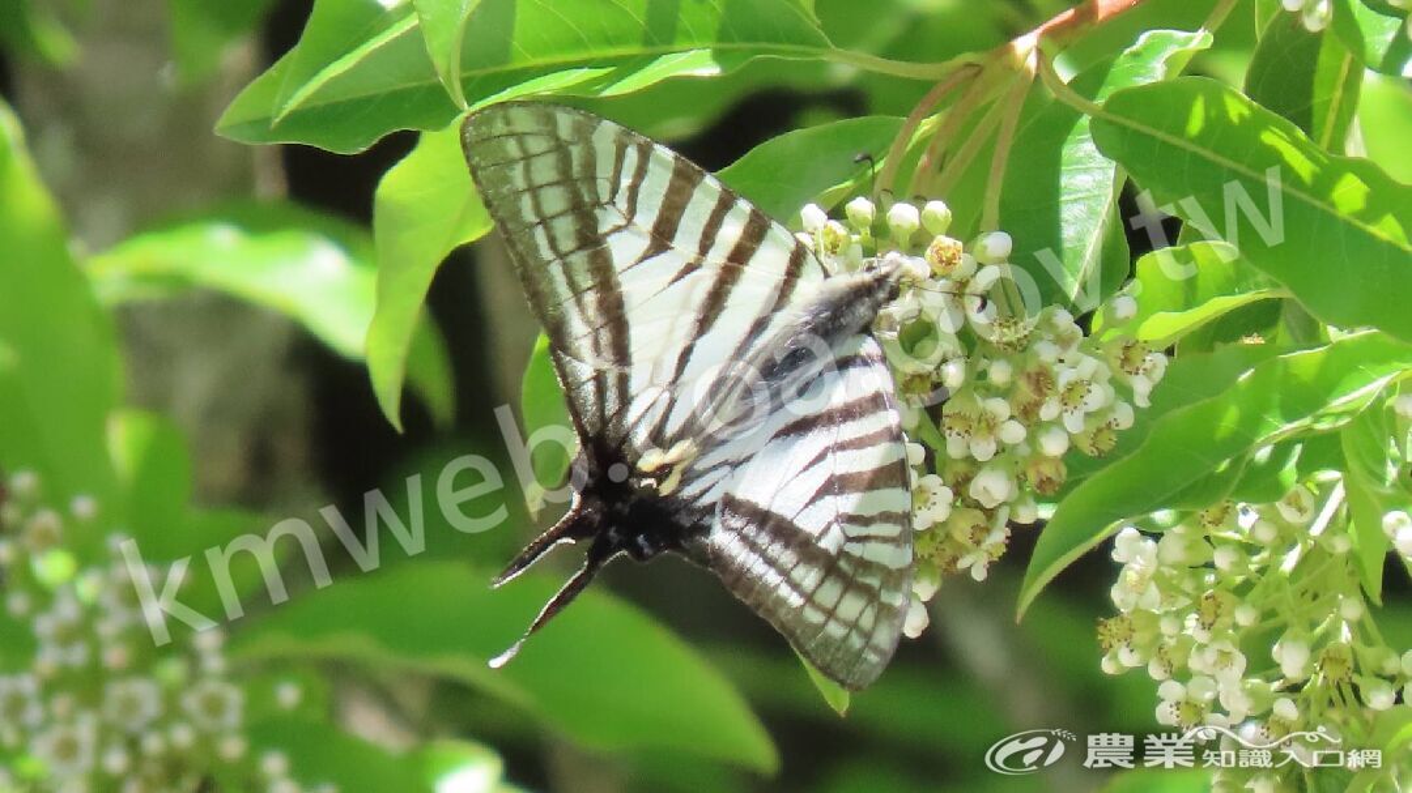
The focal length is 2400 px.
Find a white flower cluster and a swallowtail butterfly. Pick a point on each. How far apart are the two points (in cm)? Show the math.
White flower cluster: pixel (982, 384), depth ≈ 18.3 cm
Swallowtail butterfly: pixel (707, 382), depth ≈ 19.7 cm
Offset in the image plane ≈ 2.1 cm
Depth offset = 19.7 − 18.3 = 1.4 cm
Straight-line distance = √(offset in the image plane² + depth offset²) = √(2.1² + 1.4²) = 2.5 cm
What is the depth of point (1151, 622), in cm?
19.6
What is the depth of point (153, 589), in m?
0.267
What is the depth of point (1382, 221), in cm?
17.7
